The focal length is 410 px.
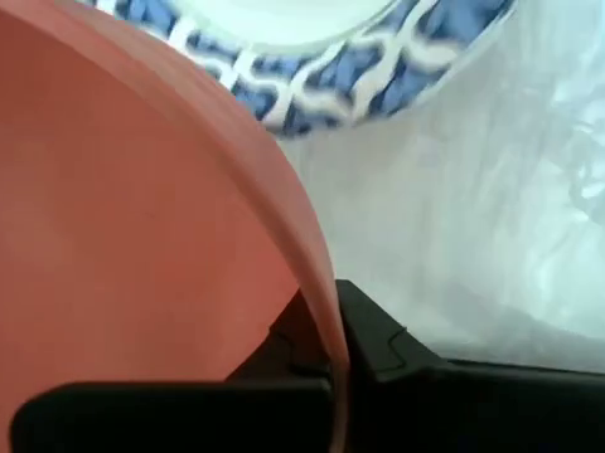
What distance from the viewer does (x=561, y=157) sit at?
6.80 inches

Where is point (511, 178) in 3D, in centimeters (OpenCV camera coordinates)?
(9.0, -2.1, 18.2)

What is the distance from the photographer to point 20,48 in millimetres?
98

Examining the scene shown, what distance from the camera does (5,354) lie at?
0.425 feet

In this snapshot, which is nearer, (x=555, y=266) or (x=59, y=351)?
(x=59, y=351)

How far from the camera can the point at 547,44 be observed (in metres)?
0.16

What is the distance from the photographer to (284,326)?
0.251 ft

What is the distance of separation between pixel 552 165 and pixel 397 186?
0.208 feet

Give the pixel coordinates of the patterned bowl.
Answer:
(313, 63)

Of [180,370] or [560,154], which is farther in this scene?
[560,154]

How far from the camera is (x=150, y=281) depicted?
5.19 inches

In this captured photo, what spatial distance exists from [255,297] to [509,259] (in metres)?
0.14

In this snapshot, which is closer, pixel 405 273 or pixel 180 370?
pixel 180 370

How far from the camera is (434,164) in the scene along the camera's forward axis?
0.619 feet

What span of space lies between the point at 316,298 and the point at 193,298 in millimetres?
71

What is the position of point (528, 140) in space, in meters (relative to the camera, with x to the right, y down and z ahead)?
(0.093, -0.035, 0.173)

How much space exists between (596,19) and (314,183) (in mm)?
126

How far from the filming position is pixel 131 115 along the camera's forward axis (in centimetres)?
10.9
